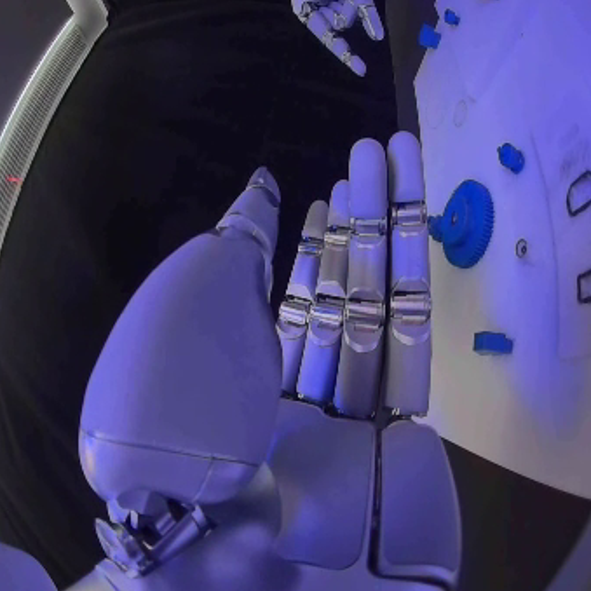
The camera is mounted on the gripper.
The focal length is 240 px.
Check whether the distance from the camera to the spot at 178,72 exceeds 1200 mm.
no
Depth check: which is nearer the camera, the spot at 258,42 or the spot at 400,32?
The spot at 400,32 is closer to the camera.
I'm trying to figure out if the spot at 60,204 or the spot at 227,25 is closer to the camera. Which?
That would be the spot at 60,204.
